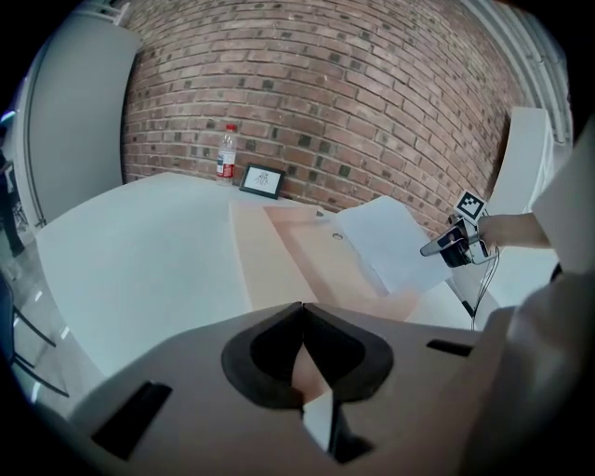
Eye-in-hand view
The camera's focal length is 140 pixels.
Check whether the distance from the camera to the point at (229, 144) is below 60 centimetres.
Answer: yep
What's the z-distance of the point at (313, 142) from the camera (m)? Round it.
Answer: 0.46 metres
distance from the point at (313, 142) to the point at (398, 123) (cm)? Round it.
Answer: 35 centimetres
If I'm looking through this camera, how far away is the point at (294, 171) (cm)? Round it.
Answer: 52 centimetres
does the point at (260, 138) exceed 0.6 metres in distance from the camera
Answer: nope
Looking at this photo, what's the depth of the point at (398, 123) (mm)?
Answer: 389 millimetres
